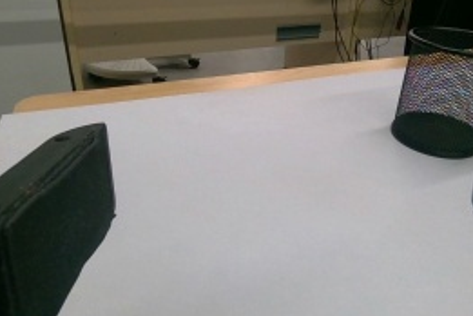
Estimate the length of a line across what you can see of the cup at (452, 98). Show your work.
Physical size ≈ 12.5 cm
Edges: (442, 157), (465, 30)
Size in the image = √((465 - 442)² + (157 - 30)²) = 129 px
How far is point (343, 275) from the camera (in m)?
0.230
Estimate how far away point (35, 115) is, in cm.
39.2
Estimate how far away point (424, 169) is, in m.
0.334
